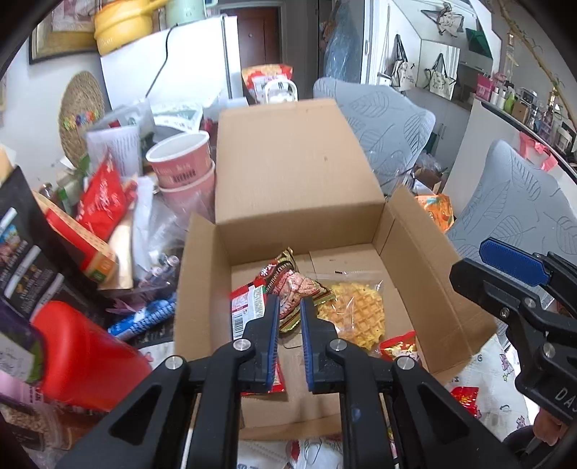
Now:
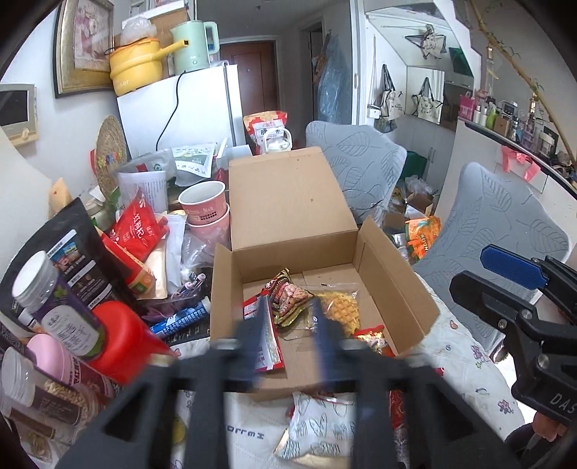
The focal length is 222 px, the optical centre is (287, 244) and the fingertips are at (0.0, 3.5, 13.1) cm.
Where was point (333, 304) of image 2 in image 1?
[353, 301]
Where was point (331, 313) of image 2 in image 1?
[350, 314]
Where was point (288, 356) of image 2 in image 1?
[290, 371]
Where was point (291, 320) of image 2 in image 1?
[295, 323]
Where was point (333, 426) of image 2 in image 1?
out of view
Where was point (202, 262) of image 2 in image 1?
[173, 240]
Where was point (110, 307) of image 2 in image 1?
[51, 313]
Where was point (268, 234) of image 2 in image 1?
[267, 201]
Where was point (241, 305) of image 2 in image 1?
[227, 296]
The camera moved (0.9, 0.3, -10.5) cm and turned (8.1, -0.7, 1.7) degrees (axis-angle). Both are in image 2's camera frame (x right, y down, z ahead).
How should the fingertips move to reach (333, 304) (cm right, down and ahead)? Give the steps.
In image 1: (353, 301)
Lens distortion: small
Without the rotation = (353, 301) rotated by (-8.1, 0.7, -1.7) degrees = (361, 334)
Parallax in y = 334 − 304 = 30 px
Pixels from centre = 334 − 244 = 90 px
Depth = (focal length × move down − pixels from centre × move ahead) / parallax = (222 × 0.3 − 90 × (-10.5)) / 30 = (66.6 − (-945)) / 30 = 1011.6 / 30 = 33.7 cm
Right of the camera ≈ 7.4 cm
Down from the camera ≈ 9.5 cm
From the fingertips = (right, down, depth) − fingertips = (7.4, 9.5, 33.7) − (0.0, 3.5, 13.1) = (7.4, 6.0, 20.6) cm
Between the fingers? no
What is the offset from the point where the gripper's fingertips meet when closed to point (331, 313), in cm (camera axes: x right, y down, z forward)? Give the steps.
In image 1: (350, 314)
Lens distortion: small
Without the rotation = (350, 314) rotated by (-8.1, 0.7, -1.7) degrees = (359, 349)
Parallax in y = 349 − 313 = 36 px
Pixels from centre = 349 − 244 = 105 px
Depth = (focal length × move down − pixels from centre × move ahead) / parallax = (222 × 0.3 − 105 × (-10.5)) / 36 = (66.6 − (-1102.5)) / 36 = 1169.1 / 36 = 32.5 cm
Right of the camera ≈ 6.9 cm
Down from the camera ≈ 10.7 cm
From the fingertips = (right, down, depth) − fingertips = (6.9, 10.7, 32.5) − (0.0, 3.5, 13.1) = (6.9, 7.2, 19.4) cm
Between the fingers? no
